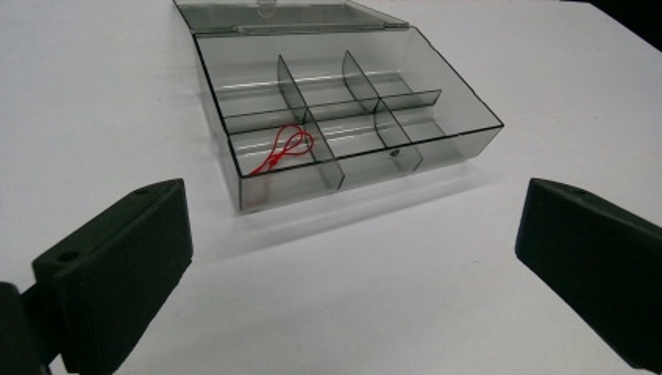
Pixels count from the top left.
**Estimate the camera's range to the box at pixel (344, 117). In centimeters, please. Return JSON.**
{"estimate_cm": 26.2}

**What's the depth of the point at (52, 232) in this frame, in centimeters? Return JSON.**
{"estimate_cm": 17.3}

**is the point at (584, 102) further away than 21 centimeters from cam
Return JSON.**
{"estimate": true}

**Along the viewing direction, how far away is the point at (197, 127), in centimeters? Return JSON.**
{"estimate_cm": 23.4}

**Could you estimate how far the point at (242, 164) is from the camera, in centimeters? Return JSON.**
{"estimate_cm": 22.0}

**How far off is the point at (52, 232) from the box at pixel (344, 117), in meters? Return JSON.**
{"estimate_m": 0.193}

